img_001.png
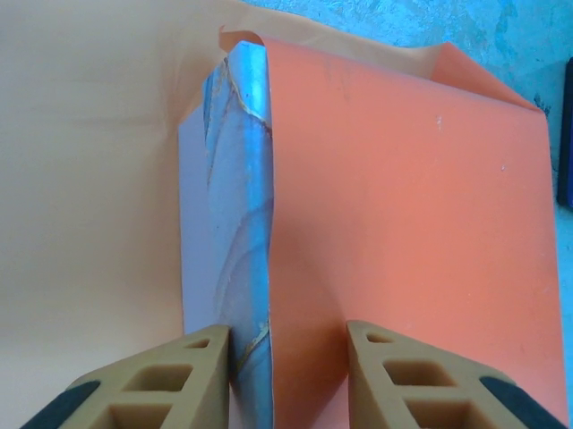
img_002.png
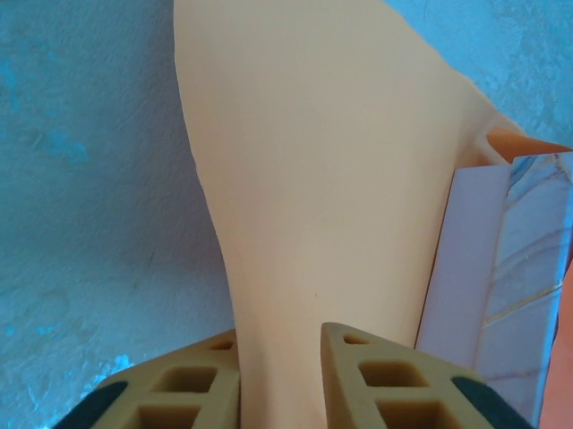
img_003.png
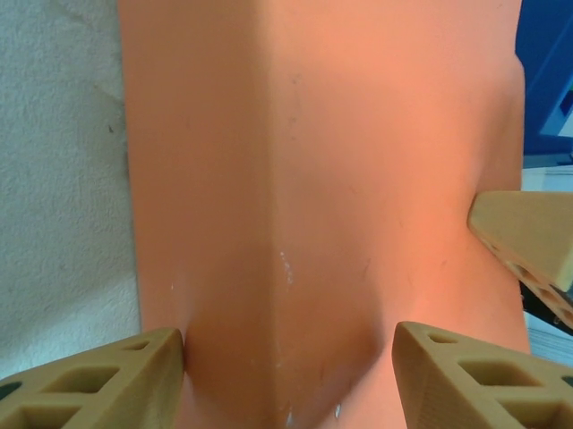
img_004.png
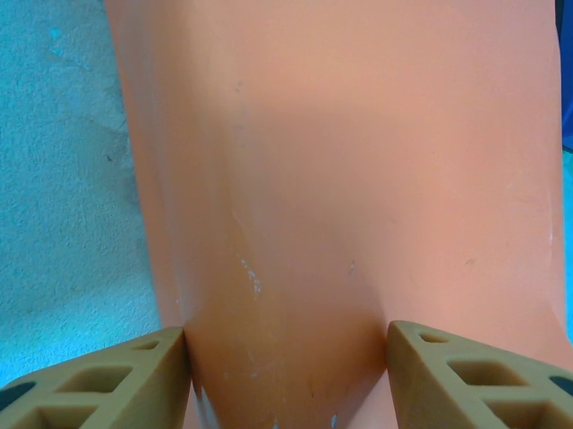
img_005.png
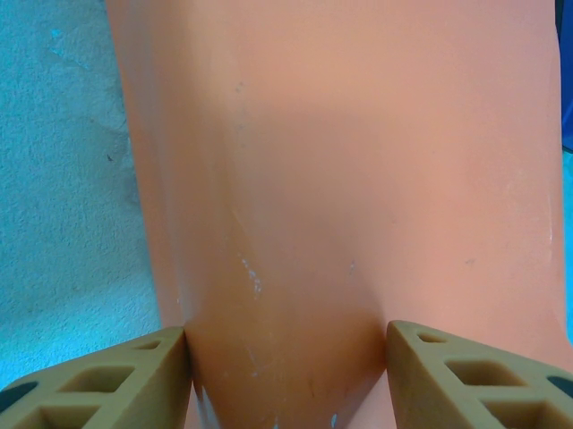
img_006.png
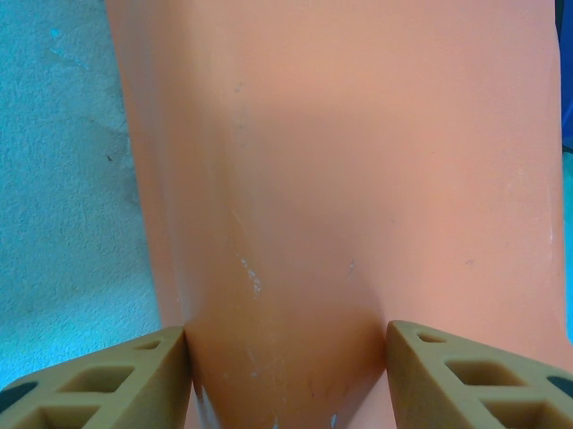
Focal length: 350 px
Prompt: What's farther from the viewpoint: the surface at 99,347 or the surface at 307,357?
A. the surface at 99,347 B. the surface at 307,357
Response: A

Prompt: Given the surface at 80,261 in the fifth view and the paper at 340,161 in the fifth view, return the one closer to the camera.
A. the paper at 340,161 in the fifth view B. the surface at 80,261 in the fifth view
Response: A

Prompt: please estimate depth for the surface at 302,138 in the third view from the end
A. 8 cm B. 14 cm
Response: A

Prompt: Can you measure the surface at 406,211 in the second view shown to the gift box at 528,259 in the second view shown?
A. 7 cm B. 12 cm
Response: A

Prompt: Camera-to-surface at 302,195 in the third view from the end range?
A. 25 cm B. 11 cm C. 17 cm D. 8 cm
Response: D

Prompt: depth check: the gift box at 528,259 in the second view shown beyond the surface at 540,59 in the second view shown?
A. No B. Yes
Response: A

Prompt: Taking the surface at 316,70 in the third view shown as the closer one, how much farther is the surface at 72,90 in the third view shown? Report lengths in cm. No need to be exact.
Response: 2 cm

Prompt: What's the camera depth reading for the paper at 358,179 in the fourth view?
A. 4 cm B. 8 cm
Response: B

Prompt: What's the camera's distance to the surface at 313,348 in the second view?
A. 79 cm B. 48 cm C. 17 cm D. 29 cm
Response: C

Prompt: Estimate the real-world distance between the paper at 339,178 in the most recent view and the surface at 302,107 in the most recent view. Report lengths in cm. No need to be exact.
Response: 2 cm

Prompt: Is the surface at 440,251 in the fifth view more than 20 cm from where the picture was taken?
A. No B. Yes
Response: A

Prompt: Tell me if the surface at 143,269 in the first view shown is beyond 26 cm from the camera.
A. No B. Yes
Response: A

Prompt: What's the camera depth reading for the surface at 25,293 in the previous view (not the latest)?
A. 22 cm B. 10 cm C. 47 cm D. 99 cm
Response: B

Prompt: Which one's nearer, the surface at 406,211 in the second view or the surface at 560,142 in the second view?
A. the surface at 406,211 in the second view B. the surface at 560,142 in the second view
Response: A

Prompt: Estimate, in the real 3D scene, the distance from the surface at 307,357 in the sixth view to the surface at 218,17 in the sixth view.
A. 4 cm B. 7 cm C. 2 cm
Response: B

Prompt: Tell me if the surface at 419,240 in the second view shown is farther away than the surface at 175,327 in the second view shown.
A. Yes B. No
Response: A

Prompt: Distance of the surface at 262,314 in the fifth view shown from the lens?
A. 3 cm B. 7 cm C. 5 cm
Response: B

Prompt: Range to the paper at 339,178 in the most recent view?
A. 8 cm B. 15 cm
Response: A

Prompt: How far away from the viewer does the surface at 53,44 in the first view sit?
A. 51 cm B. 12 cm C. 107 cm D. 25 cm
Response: B

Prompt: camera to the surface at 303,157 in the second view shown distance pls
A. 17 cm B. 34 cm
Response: A

